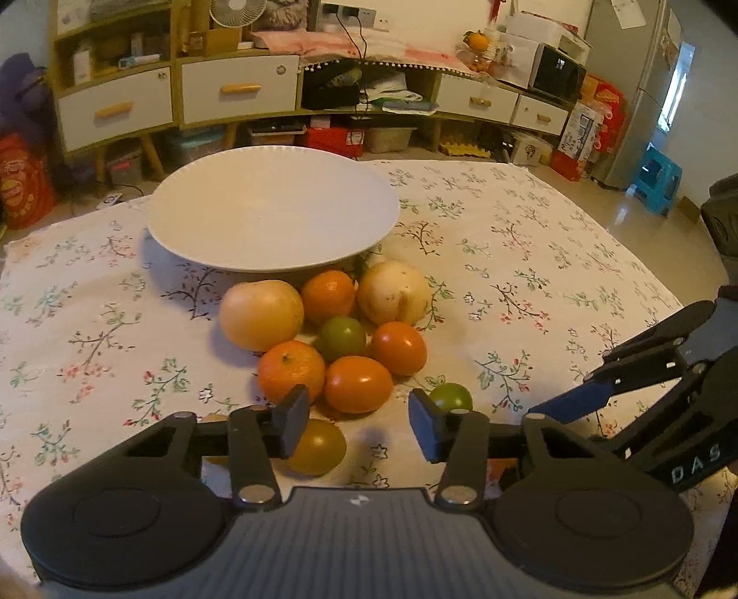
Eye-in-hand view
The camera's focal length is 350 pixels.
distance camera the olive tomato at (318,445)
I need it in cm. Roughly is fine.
Roughly 15 cm.
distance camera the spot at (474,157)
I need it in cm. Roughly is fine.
Roughly 141 cm.
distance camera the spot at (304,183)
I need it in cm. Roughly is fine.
Roughly 32 cm.
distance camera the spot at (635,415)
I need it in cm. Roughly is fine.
Roughly 20 cm.
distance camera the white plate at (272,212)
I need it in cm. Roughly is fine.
Roughly 30 cm.
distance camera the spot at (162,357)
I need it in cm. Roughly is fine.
Roughly 19 cm.
